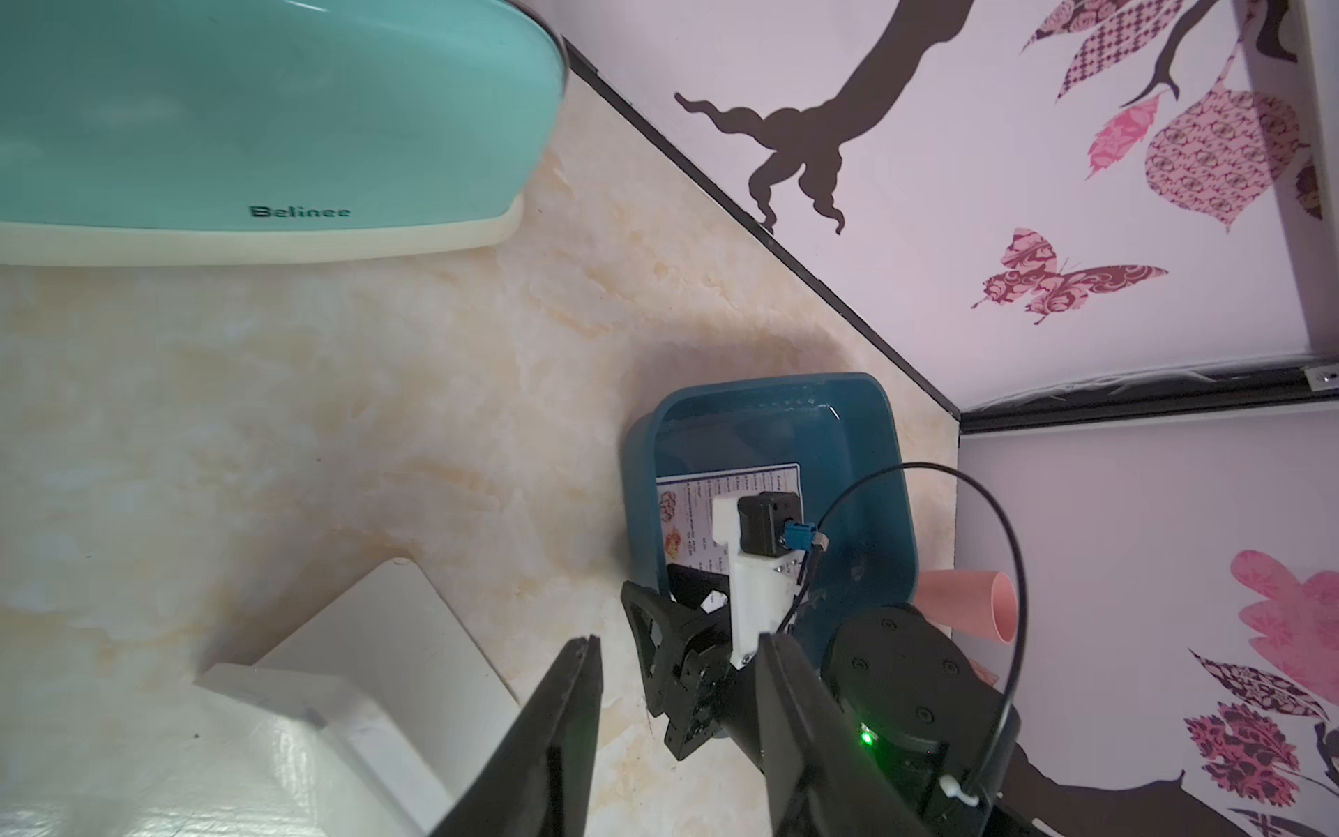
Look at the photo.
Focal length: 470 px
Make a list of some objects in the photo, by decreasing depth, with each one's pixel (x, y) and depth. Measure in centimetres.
1. blue plastic bin: [839, 429]; 56.3 cm
2. teal bread box: [132, 132]; 17.3 cm

